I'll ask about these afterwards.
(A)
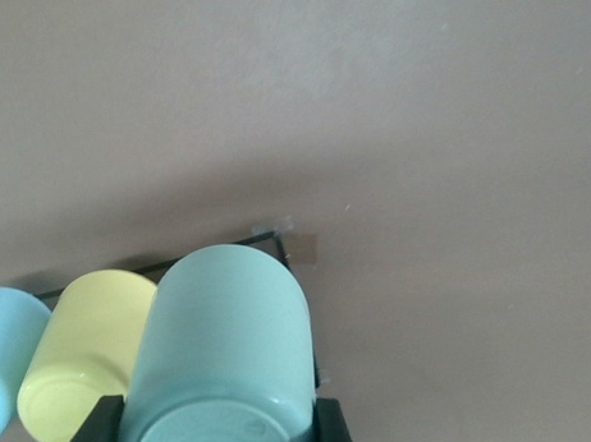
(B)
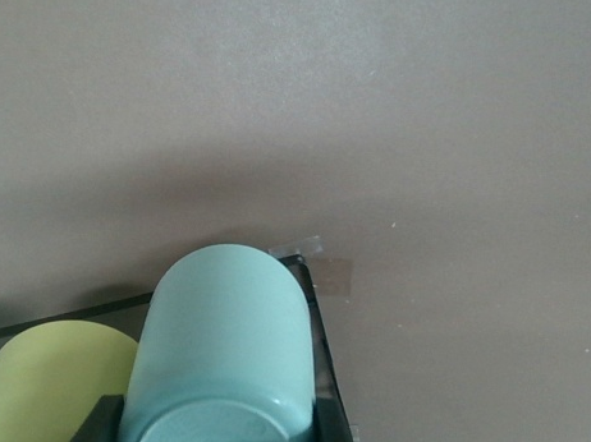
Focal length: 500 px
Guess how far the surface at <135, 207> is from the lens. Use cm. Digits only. 27.1
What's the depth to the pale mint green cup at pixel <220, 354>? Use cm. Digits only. 13.7
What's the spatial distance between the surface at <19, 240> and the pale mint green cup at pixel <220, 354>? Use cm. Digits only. 19.0
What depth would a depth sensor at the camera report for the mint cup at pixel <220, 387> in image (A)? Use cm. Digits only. 12.6
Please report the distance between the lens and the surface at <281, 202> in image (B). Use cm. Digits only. 27.9
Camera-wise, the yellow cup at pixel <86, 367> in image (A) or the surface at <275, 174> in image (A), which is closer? yellow cup at pixel <86, 367> in image (A)
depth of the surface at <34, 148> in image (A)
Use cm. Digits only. 34.8
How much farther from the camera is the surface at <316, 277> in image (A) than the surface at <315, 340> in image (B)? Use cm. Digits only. 8.5
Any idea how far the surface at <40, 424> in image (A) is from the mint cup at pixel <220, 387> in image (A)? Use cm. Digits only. 15.9
